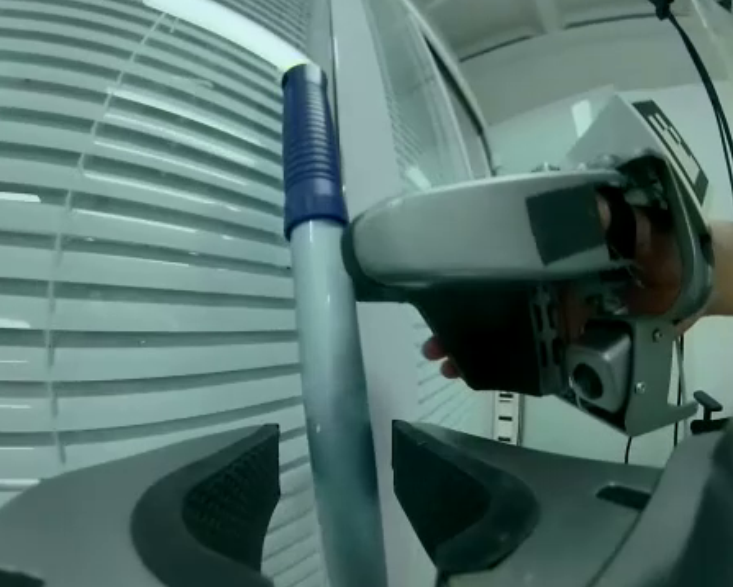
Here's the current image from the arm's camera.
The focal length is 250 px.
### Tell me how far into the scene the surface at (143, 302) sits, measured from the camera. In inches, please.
About 4 in.

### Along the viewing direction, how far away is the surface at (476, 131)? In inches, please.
About 62 in.

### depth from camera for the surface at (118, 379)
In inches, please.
About 3 in.

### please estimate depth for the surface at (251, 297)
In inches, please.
About 6 in.

